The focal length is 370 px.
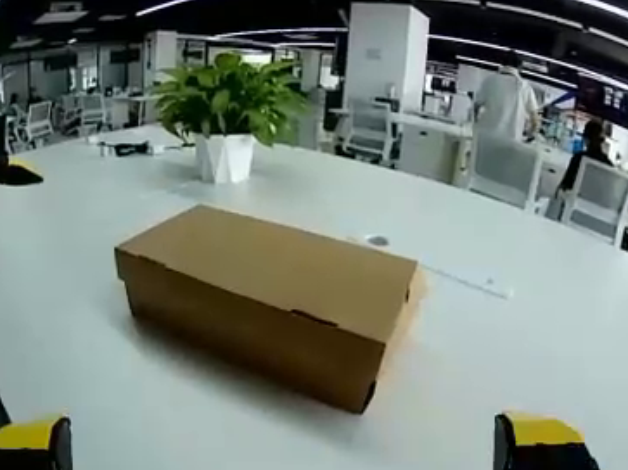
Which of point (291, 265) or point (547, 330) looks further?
point (547, 330)

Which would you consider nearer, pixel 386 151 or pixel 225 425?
pixel 225 425

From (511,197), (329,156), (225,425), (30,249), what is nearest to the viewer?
(225,425)

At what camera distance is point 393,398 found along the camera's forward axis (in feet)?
1.072

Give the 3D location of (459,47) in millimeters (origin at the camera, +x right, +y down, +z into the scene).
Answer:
(2776, -3552, 5858)

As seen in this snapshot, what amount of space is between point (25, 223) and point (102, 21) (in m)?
7.027

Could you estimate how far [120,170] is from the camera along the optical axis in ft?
3.238

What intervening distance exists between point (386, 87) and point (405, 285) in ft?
18.416

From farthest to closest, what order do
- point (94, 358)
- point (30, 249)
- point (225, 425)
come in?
point (30, 249) → point (94, 358) → point (225, 425)

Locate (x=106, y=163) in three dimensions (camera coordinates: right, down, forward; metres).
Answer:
(-0.682, -0.252, 1.061)

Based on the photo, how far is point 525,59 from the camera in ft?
17.280

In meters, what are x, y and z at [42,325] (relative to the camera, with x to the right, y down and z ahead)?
(-0.332, 0.107, 0.349)

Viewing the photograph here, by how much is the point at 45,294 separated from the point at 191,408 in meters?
0.297

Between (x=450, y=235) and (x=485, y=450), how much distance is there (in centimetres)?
50.8

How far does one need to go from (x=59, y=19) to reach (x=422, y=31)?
20.750 ft

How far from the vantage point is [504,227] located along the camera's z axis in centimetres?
81.8

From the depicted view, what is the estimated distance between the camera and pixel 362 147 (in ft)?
11.481

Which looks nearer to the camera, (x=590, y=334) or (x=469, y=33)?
(x=590, y=334)

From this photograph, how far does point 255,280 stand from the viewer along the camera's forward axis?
32.7 centimetres

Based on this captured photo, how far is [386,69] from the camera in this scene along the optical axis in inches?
206.76

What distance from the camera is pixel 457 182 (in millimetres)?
3614

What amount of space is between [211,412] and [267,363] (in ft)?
0.229

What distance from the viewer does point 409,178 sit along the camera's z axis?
1115 mm
